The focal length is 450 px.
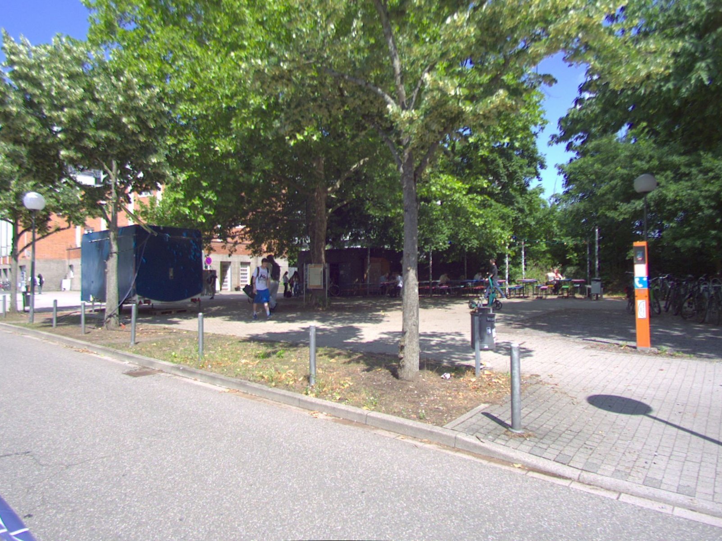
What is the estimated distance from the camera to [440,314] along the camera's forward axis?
13.6 meters

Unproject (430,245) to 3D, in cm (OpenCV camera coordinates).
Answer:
(341, -119, 2232)

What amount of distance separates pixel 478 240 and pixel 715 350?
15.4 metres

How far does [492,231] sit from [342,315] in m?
8.76

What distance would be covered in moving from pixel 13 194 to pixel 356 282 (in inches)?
744

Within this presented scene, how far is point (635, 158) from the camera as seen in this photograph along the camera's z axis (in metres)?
20.6

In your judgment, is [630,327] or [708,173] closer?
[630,327]

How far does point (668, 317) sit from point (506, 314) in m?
3.95

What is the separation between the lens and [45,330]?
11.8 m

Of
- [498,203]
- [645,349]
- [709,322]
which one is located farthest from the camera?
[498,203]

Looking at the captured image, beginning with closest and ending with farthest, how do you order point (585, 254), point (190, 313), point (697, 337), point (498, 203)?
point (697, 337), point (190, 313), point (498, 203), point (585, 254)

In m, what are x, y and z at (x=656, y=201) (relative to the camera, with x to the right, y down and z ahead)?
(13.18, -2.99, 20.76)

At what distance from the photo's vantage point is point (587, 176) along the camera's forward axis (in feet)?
101

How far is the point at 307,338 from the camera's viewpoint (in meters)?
9.37

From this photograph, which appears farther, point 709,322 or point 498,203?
point 498,203

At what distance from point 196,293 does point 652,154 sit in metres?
20.9

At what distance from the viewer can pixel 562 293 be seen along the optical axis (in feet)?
66.4

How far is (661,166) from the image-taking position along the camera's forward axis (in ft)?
70.1

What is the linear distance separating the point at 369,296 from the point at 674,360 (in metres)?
18.0

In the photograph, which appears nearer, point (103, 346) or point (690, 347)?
point (690, 347)

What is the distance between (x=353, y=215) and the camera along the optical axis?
87.4 feet

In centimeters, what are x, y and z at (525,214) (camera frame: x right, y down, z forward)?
(1059, -350, 2962)

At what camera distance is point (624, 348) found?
764 cm
